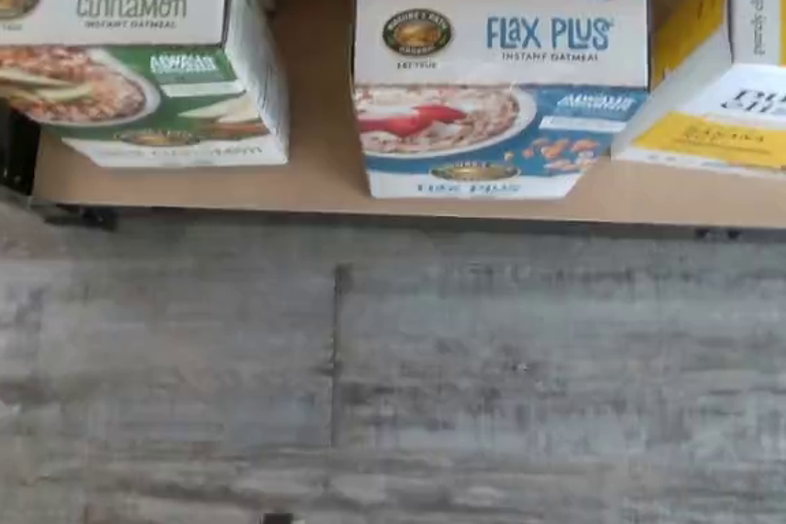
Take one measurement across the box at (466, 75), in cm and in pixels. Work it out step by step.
Real size ~ 12.1 cm
Edges: (354, 75), (647, 77)
Apparent size = sqrt((647 - 354)**2 + (77 - 75)**2) = 293 px
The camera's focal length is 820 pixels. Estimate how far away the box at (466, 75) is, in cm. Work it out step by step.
Depth = focal length * real size / apparent size = 820 * 12.1 / 293 = 33.9 cm
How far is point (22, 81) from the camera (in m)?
0.39
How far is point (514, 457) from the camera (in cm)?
59.1
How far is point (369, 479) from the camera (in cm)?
59.6
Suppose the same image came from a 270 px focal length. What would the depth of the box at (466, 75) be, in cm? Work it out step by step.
Depth = focal length * real size / apparent size = 270 * 12.1 / 293 = 11.2 cm
